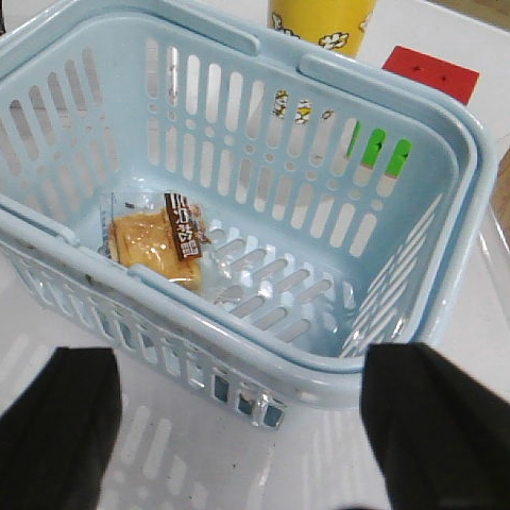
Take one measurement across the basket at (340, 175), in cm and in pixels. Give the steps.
Real span: about 25.6 cm
Opposite edges: (124, 350), (244, 22)
Span in pixels = sqrt((244 - 124)^2 + (350 - 22)^2) = 349 px
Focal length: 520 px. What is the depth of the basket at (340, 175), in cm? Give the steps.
Depth = focal length * real span / span in pixels = 520 * 25.6 / 349 = 38.1 cm
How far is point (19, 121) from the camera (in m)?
0.382
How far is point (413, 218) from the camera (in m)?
0.372
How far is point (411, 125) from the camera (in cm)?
35.0
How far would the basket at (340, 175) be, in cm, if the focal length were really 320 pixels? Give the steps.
Depth = focal length * real span / span in pixels = 320 * 25.6 / 349 = 23.5 cm
